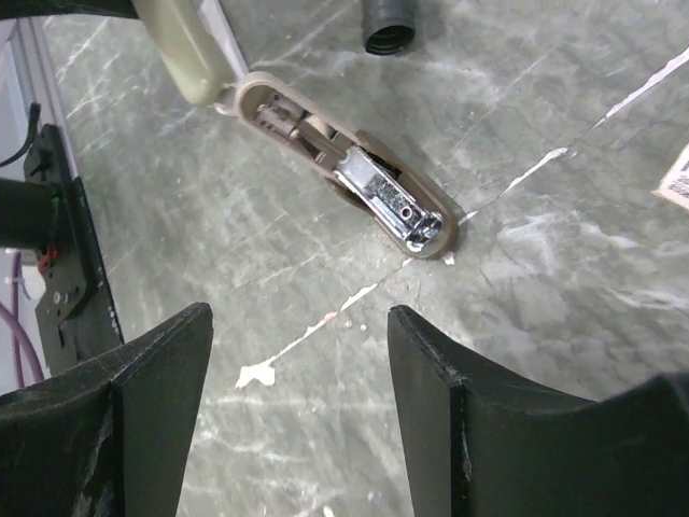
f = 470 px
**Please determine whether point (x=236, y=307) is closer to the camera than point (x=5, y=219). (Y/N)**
Y

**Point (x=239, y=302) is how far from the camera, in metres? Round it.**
0.28

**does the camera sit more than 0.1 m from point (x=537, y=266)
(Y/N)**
Y

